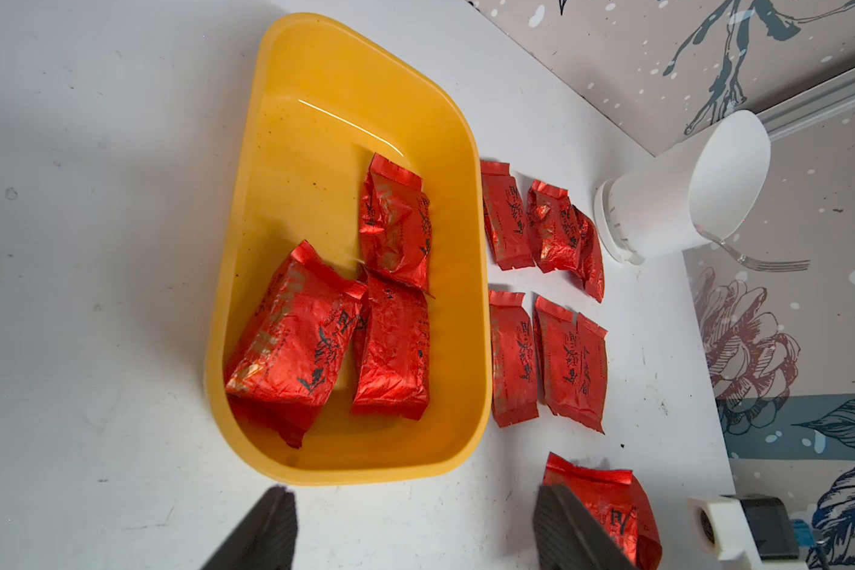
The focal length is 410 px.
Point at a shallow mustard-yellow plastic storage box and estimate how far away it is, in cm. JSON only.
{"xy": [339, 104], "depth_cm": 30.3}
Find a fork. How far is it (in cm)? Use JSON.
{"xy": [771, 266], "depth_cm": 66.9}
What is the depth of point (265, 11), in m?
0.302
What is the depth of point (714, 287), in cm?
73.9
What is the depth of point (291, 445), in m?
0.220
